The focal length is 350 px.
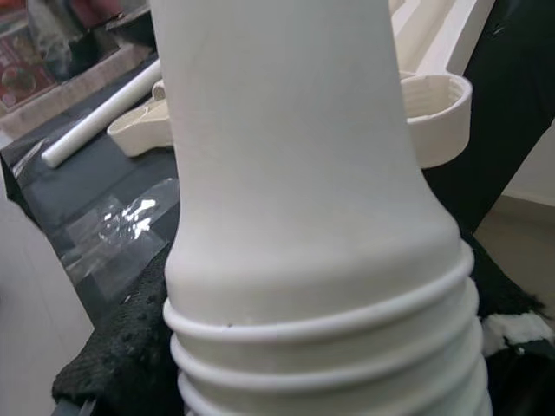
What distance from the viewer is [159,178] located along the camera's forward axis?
0.35 meters

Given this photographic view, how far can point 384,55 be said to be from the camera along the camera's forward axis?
0.207 ft

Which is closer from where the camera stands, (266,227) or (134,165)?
(266,227)

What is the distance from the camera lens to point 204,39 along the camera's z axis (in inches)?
2.42

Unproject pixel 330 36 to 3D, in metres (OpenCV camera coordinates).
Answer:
(0.009, -0.028, 0.058)

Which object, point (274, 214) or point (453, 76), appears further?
point (453, 76)

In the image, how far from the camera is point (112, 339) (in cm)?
6.1

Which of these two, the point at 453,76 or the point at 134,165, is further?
the point at 134,165

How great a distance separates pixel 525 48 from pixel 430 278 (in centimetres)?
31.7

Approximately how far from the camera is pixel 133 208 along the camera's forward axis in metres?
0.33

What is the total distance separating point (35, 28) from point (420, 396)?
1.49m

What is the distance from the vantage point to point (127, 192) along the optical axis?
0.36 m

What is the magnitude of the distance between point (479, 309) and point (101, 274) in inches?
10.60

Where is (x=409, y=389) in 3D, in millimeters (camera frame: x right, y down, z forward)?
(22, 31, 59)

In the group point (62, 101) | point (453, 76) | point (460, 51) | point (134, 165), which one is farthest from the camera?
point (62, 101)

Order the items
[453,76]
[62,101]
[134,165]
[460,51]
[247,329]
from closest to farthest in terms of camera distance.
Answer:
[247,329] → [453,76] → [460,51] → [134,165] → [62,101]

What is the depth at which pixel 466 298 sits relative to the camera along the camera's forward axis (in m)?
0.06

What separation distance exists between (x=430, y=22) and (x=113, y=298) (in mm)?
350

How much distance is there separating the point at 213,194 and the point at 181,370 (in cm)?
3.3

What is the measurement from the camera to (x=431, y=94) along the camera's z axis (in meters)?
0.23

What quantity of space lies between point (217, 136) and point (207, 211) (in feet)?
0.04

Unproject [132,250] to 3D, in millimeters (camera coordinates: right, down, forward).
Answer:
(-115, 35, 276)

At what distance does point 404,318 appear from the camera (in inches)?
2.28
